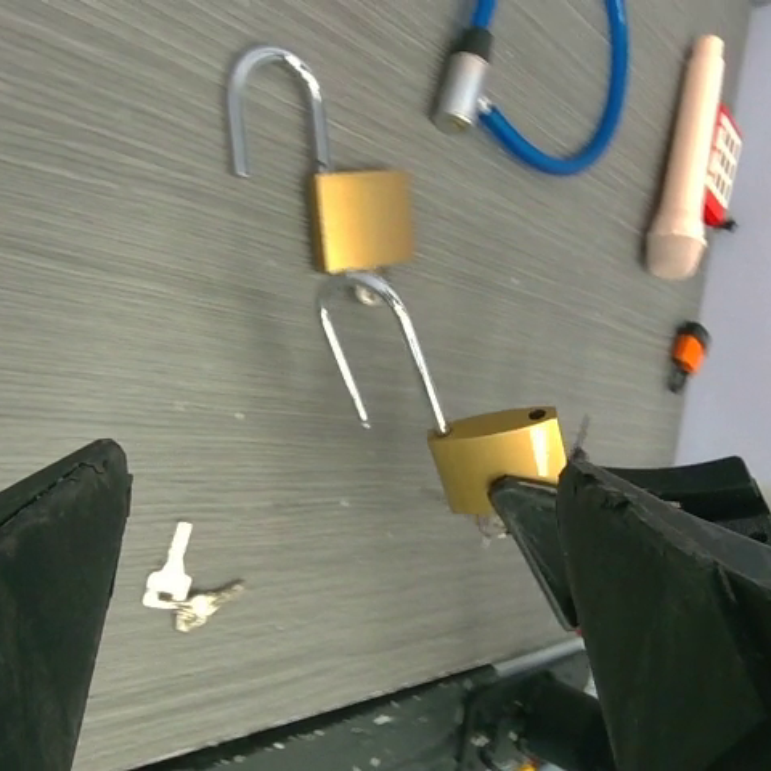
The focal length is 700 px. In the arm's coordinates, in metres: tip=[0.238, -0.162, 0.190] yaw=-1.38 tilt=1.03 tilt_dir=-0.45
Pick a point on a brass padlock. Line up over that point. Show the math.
Brass padlock: at (360, 199)
Spot straight below the gripper: (33, 396)
Gap right in the picture ≈ 0.162 m
Gap up in the picture ≈ 0.092 m
Picture right, in the arm's axes = (cos(yaw), sin(yaw)) = (cos(-1.38), sin(-1.38)) = (0.190, -0.982)
Picture up, in the arm's axes = (-sin(yaw), cos(yaw)) = (0.982, 0.190)
Move = gap right × picture right + gap up × picture up = 0.162 × (0.190, -0.982) + 0.092 × (0.982, 0.190) = (0.121, -0.142) m
Goal = tip + move = (0.238, -0.162) + (0.121, -0.142) = (0.359, -0.304) m
Distance to move = √(0.121² + (-0.142)²) = 0.187 m
Lined up already (within 0.02 m)? 0.187 ≥ 0.02, so no
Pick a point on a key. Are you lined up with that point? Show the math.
Key: at (166, 582)
Spot straight below the gripper: (33, 396)
Gap right in the picture ≈ 0.056 m
Gap up in the picture ≈ -0.093 m
Picture right, in the arm's axes = (cos(yaw), sin(yaw)) = (cos(-1.38), sin(-1.38)) = (0.190, -0.982)
Picture up, in the arm's axes = (-sin(yaw), cos(yaw)) = (0.982, 0.190)
Move = gap right × picture right + gap up × picture up = 0.056 × (0.190, -0.982) + (-0.093) × (0.982, 0.190) = (-0.081, -0.073) m
Goal = tip + move = (0.238, -0.162) + (-0.081, -0.073) = (0.157, -0.235) m
Distance to move = √((-0.081)² + (-0.073)²) = 0.109 m
Lined up (within 0.02 m)? 0.109 ≥ 0.02, so no
